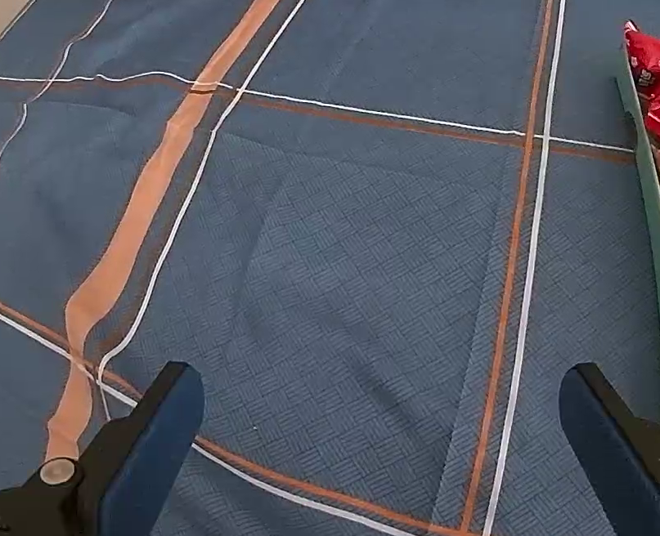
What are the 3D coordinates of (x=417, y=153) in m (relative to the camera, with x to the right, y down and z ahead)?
(0.048, -0.063, 0.271)

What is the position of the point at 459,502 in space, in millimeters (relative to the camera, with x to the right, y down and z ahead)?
(52, 100, 192)

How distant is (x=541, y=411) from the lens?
200 millimetres

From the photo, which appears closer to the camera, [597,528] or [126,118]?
[597,528]

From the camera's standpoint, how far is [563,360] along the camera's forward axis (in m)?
0.21

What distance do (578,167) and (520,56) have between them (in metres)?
0.09

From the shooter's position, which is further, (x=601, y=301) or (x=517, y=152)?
(x=517, y=152)

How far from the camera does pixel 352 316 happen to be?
24.0 centimetres

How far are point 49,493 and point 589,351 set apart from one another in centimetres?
21.4

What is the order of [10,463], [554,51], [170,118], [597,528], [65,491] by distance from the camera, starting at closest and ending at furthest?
1. [65,491]
2. [597,528]
3. [10,463]
4. [554,51]
5. [170,118]

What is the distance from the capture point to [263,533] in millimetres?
204

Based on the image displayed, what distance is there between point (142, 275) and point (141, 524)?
220mm

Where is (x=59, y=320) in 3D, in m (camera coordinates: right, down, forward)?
(-0.168, 0.035, 0.280)

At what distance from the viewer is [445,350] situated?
0.22m

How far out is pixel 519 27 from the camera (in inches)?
11.61

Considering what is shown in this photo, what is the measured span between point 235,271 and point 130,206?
95mm

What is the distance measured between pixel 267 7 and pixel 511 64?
199 millimetres

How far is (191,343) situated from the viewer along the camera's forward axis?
0.25 m

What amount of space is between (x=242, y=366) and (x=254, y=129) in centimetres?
14.8

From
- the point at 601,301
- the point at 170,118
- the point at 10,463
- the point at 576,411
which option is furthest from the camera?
the point at 170,118

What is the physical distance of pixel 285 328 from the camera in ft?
0.80

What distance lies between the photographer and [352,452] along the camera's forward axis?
21.2 cm

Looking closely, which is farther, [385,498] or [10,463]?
[10,463]
